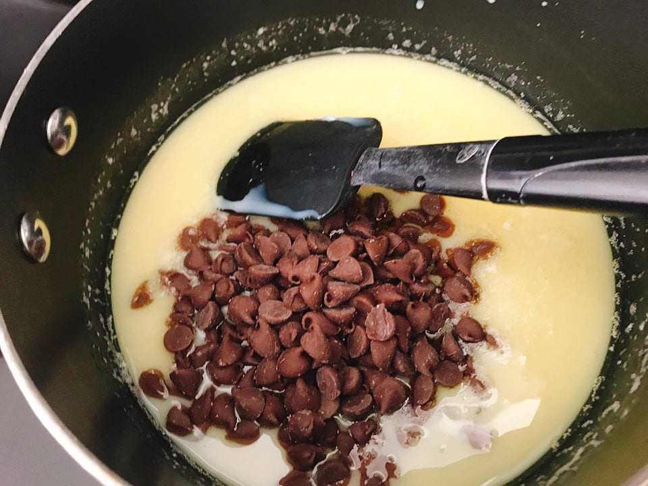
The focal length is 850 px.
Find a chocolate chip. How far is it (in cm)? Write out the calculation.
Pixel: (424, 356)
Opposite edges: (420, 337), (428, 375)
Size in pixels = √((428 - 420)² + (375 - 337)²) = 39 px
Actual size ≈ 1.2 cm
Depth = focal length × actual size / size in pixels = 850 × 1.2 / 39 = 26.2 cm
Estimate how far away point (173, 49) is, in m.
0.301
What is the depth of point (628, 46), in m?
0.277
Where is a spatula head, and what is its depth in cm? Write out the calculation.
Pixel: (297, 168)
Opposite edges: (219, 198), (381, 136)
Size in pixels = √((381 - 219)² + (198 - 136)²) = 173 px
Actual size ≈ 5.8 cm
Depth = focal length × actual size / size in pixels = 850 × 5.8 / 173 = 28.5 cm
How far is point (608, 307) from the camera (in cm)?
28.9
